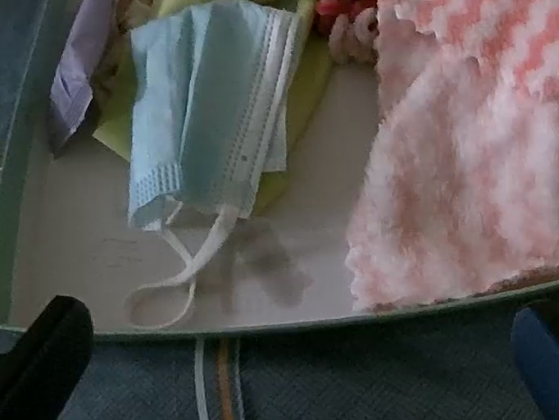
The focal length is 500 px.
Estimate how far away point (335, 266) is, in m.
0.194
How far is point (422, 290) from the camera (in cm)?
17.0
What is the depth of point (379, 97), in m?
0.212
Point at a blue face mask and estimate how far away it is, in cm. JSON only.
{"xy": [216, 66], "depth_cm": 19.6}
